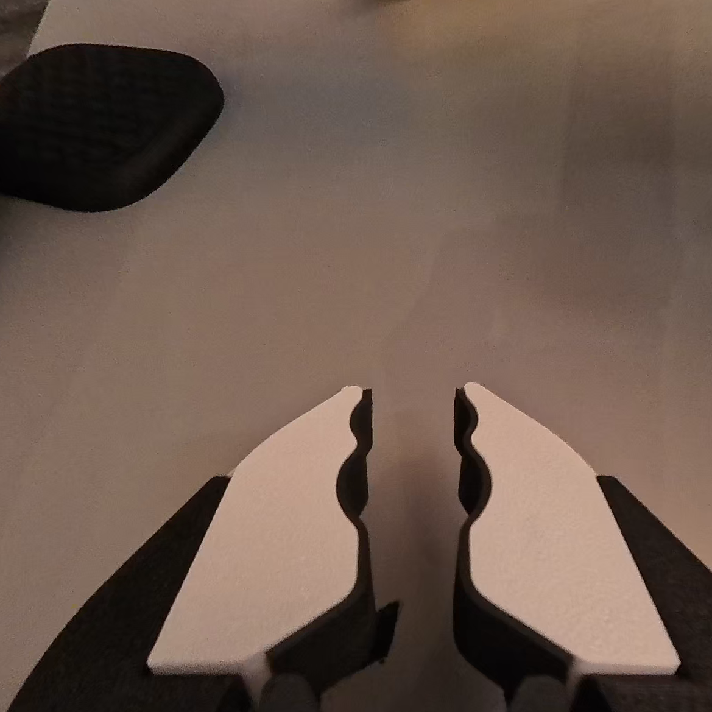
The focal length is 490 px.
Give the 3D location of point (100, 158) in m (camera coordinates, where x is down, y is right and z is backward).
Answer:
(-0.107, -0.140, -0.315)

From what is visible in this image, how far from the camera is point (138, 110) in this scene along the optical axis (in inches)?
13.06

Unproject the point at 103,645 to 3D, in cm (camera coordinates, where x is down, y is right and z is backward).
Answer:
(3.9, -3.3, -6.4)

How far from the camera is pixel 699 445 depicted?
15.4 cm

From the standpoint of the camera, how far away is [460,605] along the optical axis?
6.7 cm

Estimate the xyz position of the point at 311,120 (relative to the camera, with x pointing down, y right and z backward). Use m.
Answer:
(-0.134, -0.023, -0.316)

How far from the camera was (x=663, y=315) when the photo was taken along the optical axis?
0.606 feet

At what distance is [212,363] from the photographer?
0.777ft

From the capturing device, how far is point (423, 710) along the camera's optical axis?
0.136 metres

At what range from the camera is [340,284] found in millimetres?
241

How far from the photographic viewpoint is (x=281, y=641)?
0.062 meters

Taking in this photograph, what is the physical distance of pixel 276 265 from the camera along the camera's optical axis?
259 millimetres
